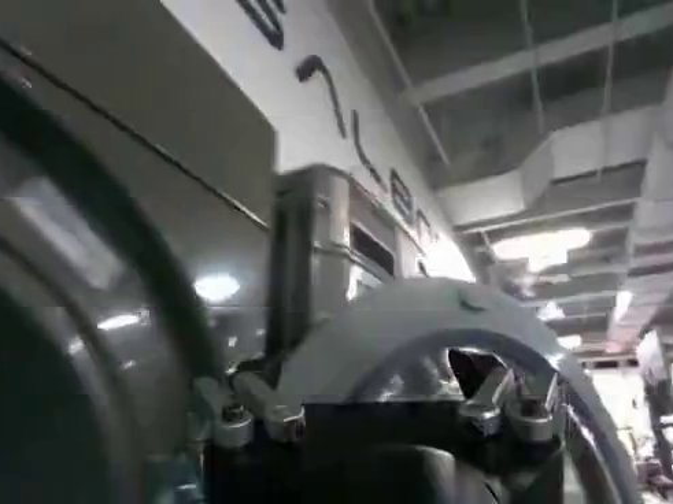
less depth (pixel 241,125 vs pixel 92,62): Pixel 92,62
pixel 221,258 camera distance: 17 inches
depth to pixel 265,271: 19 inches
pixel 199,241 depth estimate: 16 inches
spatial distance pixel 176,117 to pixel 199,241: 4 inches
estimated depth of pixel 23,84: 11 inches
